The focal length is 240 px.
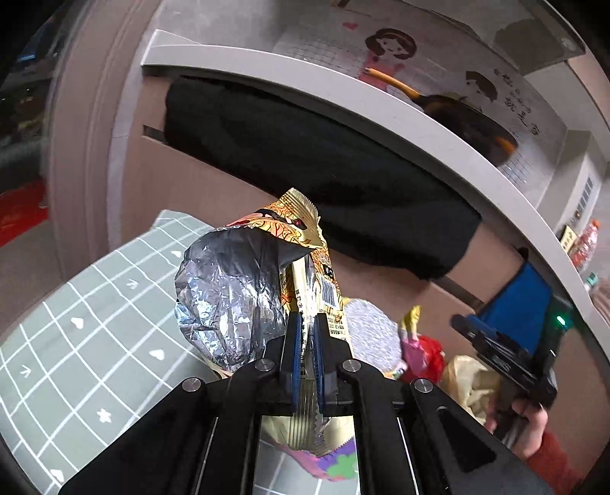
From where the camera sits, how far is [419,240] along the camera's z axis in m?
0.331

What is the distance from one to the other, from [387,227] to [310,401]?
303 mm

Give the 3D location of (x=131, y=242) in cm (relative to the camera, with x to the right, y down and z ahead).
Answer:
(-27.0, -2.2, 29.0)

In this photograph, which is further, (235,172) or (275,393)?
(235,172)

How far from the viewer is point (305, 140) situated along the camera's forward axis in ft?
1.076

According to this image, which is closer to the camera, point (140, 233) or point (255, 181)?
point (255, 181)

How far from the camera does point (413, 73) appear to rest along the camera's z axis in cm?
62.2

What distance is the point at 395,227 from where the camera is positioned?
34.3cm

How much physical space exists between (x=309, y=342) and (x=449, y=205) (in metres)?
0.333

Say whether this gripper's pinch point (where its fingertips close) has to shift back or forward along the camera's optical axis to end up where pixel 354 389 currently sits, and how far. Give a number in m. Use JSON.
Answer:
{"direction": "back", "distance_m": 0.064}

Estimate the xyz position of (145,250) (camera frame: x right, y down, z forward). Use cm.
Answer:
(-24.4, -1.0, 29.6)

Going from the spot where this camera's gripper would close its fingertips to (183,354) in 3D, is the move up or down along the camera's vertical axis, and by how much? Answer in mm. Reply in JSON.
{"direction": "down", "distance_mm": 70}

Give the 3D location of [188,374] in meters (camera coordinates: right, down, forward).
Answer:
(-0.120, 0.121, 0.197)

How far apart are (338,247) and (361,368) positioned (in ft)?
1.080

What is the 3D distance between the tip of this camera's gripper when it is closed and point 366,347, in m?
0.150

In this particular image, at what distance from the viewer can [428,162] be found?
0.306 meters

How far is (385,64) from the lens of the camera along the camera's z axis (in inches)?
25.15

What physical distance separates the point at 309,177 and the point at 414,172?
164mm

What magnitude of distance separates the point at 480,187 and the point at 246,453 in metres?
0.400

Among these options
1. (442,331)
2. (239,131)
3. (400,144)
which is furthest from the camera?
(442,331)

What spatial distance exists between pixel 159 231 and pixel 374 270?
0.386 metres

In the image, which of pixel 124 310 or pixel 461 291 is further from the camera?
pixel 461 291

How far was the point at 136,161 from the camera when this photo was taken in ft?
1.473

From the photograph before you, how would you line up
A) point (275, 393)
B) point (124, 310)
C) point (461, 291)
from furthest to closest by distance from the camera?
point (461, 291), point (124, 310), point (275, 393)

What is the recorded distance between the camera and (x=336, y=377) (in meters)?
0.074

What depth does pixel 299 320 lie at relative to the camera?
10.5cm

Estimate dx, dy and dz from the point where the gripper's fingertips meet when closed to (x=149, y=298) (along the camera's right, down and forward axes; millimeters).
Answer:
(-194, 16, 111)
